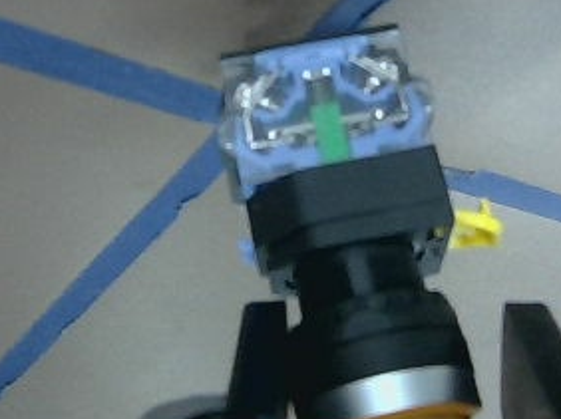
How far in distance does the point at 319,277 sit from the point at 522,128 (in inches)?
3.81

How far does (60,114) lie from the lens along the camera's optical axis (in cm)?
18.4

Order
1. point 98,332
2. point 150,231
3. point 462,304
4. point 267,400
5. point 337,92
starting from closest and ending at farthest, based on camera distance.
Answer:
point 267,400 < point 337,92 < point 150,231 < point 98,332 < point 462,304

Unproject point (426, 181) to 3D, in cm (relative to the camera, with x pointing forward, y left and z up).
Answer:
(15.2, -2.4, 0.5)

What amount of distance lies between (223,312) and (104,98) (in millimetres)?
102

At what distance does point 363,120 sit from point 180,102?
0.159ft

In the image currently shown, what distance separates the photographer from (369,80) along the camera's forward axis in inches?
6.19

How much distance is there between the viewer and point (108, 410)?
306 millimetres

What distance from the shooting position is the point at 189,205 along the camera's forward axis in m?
0.221

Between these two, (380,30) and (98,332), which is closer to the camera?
(380,30)

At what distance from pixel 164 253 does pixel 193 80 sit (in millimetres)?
64

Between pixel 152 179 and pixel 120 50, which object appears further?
pixel 152 179

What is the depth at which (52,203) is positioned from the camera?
20.8 cm

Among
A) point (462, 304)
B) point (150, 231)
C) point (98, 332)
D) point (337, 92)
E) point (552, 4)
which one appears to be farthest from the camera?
point (462, 304)

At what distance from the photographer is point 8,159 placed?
0.192 meters

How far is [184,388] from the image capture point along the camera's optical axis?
306 mm

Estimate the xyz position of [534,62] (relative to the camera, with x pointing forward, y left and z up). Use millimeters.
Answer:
(206, -57, 33)

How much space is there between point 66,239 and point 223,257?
0.043 metres

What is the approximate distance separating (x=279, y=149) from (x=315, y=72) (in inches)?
0.60

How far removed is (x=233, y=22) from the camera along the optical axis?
0.570ft

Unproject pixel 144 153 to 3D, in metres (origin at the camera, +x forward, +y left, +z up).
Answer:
(0.201, 0.029, 0.012)

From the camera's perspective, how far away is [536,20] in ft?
0.637

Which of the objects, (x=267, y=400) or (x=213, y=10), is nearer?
(x=267, y=400)
